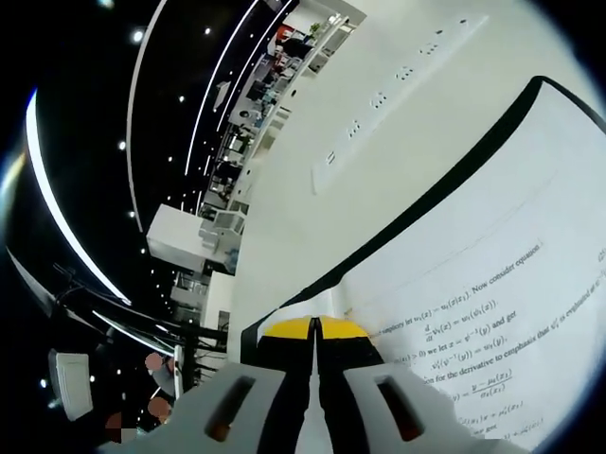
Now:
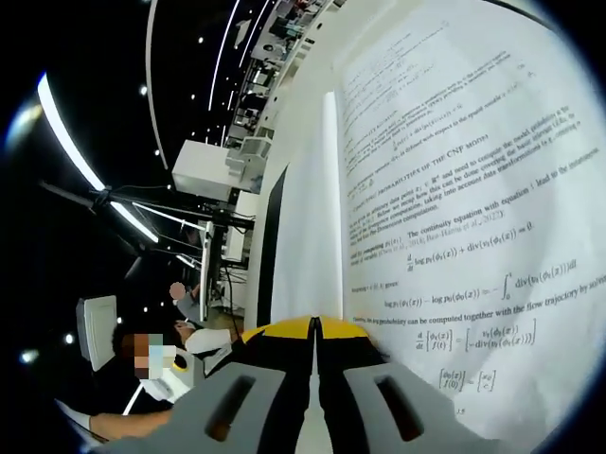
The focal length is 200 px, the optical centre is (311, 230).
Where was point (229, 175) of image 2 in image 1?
[203, 247]
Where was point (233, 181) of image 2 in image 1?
[206, 252]
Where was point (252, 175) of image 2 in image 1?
[226, 248]
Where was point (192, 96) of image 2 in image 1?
[169, 159]
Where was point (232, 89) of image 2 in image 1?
[209, 154]
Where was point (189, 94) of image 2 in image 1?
[167, 156]
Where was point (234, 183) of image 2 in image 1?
[207, 255]
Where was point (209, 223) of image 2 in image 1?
[177, 351]
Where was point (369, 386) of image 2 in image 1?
on the gripper
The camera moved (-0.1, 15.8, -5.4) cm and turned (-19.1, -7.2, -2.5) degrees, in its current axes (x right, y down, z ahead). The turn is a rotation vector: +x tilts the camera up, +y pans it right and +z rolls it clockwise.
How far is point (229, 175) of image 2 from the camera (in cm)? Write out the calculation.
In image 1: (203, 247)
Lens distortion: too large to triangulate
Depth ≈ 404.9 cm
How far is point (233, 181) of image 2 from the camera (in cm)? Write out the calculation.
In image 1: (206, 252)
Lens distortion: too large to triangulate
Depth ≈ 406.8 cm
